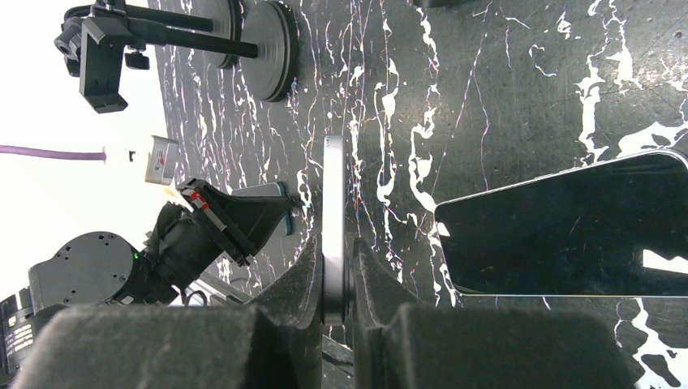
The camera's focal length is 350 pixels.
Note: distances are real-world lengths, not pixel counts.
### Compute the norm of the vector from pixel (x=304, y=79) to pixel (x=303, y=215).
15.7 cm

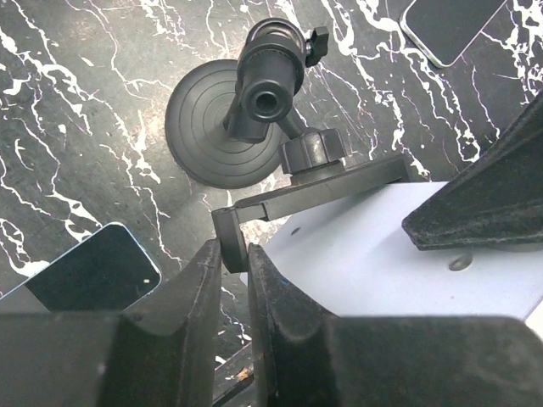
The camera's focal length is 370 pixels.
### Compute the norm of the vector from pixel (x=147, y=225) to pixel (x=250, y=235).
9.5 cm

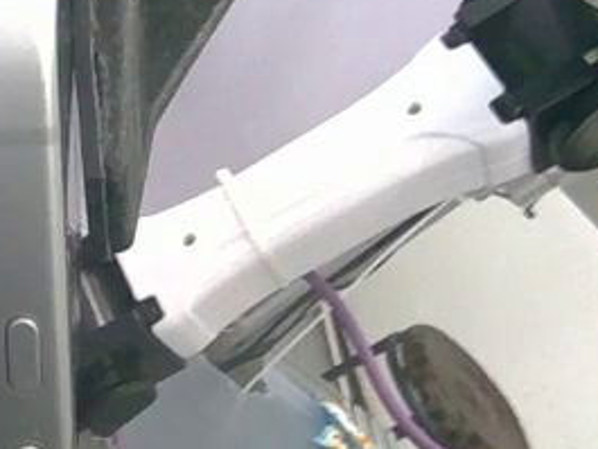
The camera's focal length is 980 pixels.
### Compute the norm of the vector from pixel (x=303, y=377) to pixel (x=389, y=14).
38.3 cm

